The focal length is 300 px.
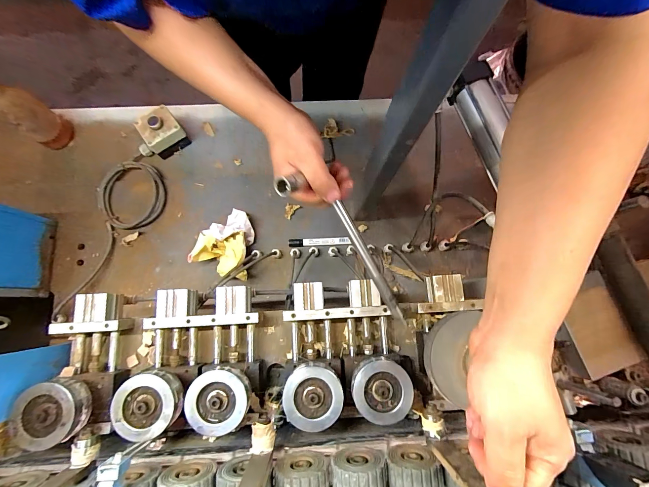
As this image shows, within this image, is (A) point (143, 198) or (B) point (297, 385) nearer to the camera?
(B) point (297, 385)

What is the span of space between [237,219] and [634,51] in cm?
57.8

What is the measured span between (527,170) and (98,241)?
2.432ft

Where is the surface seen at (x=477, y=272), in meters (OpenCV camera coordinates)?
(0.320, 0.062, 0.634)

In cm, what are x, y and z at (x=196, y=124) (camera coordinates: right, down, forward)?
(-29.9, -27.8, 70.7)

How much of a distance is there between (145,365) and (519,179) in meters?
0.537

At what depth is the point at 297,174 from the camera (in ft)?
1.096

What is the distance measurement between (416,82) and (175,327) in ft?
1.430

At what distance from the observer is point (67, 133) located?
680 millimetres

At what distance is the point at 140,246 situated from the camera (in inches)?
24.89

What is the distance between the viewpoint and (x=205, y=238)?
61.3 cm

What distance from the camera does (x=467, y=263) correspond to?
2.097 feet

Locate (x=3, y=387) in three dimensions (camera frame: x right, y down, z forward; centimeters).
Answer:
(-41.6, 18.7, 39.2)

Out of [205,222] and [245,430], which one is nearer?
[245,430]

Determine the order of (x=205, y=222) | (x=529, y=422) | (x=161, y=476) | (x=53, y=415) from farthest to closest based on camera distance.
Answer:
(x=205, y=222) → (x=53, y=415) → (x=161, y=476) → (x=529, y=422)

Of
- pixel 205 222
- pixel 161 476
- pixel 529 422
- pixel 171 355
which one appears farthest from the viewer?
pixel 205 222

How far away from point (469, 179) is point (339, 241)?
34.4cm

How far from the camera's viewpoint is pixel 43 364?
1.446ft

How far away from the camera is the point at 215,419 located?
36.4cm

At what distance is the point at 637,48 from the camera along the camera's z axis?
0.205 metres

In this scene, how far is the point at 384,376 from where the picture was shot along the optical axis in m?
0.376

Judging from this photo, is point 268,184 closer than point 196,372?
No

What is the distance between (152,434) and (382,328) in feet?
1.055
